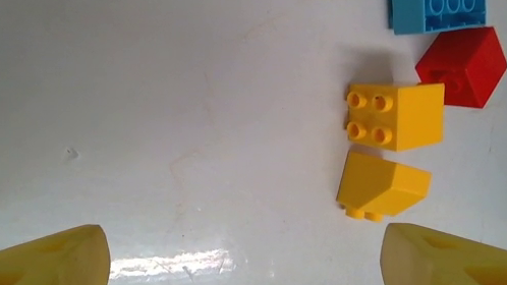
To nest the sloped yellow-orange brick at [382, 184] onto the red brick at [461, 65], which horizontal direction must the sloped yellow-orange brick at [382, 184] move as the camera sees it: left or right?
Right.
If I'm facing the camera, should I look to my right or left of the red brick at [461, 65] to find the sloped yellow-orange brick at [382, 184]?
Right.
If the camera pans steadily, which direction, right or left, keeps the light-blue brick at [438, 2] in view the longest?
Right.
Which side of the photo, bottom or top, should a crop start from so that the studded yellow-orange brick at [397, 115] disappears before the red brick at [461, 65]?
Bottom.
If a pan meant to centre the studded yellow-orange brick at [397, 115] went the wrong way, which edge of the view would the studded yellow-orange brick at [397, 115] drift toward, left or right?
Right.
